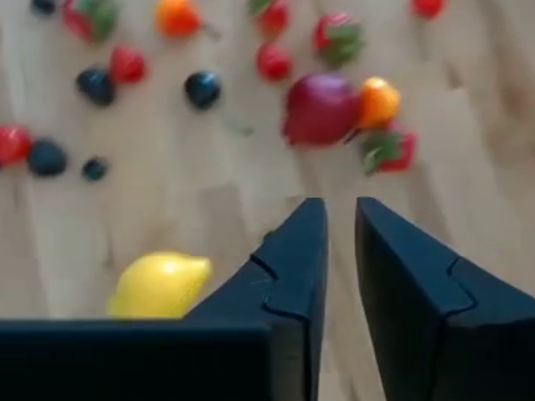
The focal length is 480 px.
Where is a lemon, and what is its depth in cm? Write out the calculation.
Position in the image: (157, 284)
Edges: (116, 285), (205, 285)
Size in pixels = 205 - 116 = 89 px
Actual size ≈ 5.2 cm
Depth = focal length × actual size / size in pixels = 480 × 5.2 / 89 = 28.0 cm
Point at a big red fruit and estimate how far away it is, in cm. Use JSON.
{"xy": [320, 110], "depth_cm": 29.6}
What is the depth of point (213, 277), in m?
0.311
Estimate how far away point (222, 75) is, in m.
0.336
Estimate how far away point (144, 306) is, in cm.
27.2
